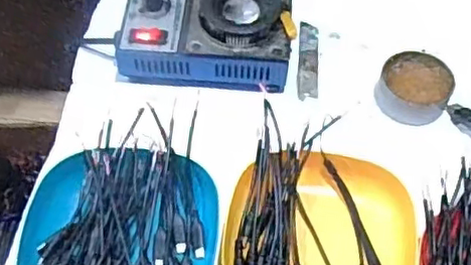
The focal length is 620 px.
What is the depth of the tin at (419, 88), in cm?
55.0
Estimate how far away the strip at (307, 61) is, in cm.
57.8
